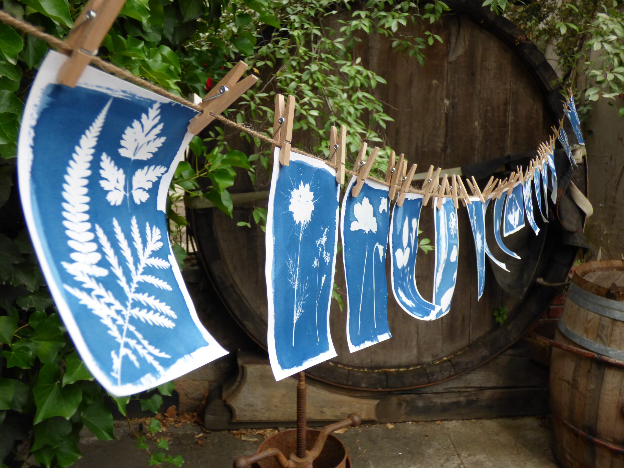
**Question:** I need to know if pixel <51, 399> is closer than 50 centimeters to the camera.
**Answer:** no

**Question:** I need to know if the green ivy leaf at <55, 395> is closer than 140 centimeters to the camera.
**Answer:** yes

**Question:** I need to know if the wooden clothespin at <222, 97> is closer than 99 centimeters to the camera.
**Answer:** yes

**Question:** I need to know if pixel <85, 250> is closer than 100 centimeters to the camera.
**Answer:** yes

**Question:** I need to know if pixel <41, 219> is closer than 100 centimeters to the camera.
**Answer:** yes

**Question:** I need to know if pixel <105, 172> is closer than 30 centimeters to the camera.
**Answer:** no

